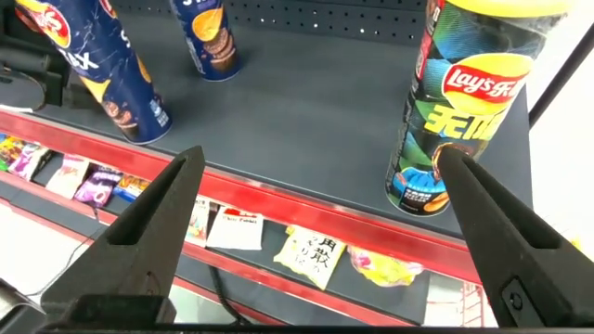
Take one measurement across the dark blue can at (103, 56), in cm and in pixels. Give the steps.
Physical span ≈ 5.8 cm
Edges: (80, 76), (127, 38)
Span in pixels = √((127 − 80)² + (76 − 38)²) = 60 px
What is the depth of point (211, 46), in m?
0.40
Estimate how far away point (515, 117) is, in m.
0.35
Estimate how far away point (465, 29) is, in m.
0.14
